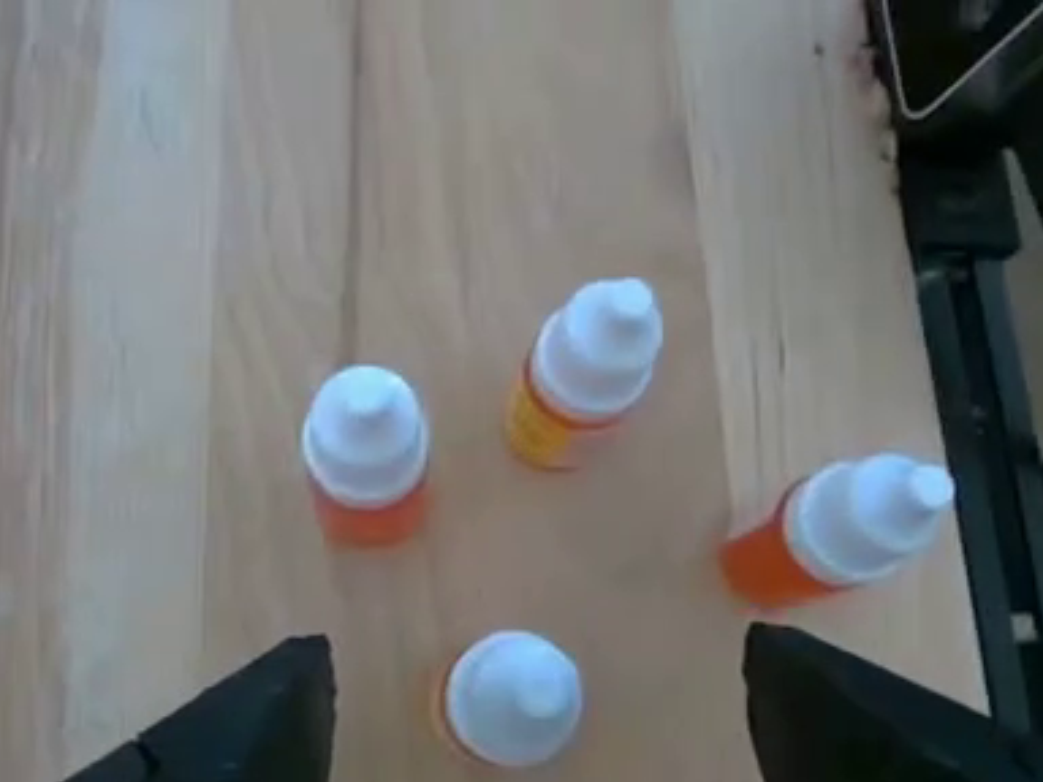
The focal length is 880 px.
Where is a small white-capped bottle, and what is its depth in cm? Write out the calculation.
Pixel: (598, 340)
Opposite edges: (533, 345), (640, 399)
Size in the image = sqrt((640 - 533)^2 + (399 - 345)^2) = 120 px
Actual size ≈ 1.7 cm
Depth = focal length * actual size / size in the image = 880 * 1.7 / 120 = 12.5 cm
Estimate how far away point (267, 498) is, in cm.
15.0
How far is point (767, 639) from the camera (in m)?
0.103
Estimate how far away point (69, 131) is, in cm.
16.3
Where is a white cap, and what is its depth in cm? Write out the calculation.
Pixel: (514, 696)
Opposite edges: (513, 631), (513, 767)
Size in the image = 767 - 631 = 136 px
Actual size ≈ 1.6 cm
Depth = focal length * actual size / size in the image = 880 * 1.6 / 136 = 10.4 cm
